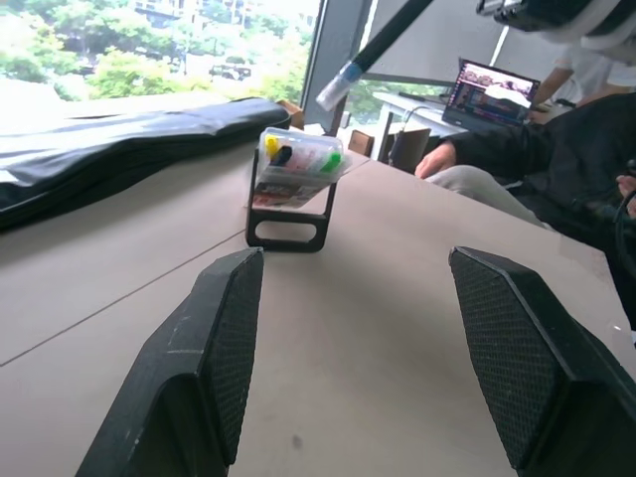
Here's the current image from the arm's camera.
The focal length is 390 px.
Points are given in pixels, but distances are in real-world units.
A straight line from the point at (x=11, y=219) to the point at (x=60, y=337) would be 0.117 metres long.
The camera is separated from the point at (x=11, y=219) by 0.286 metres.
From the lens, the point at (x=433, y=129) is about 1.064 metres away.
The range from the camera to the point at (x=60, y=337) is 0.232 metres.
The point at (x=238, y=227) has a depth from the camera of 0.387 metres.
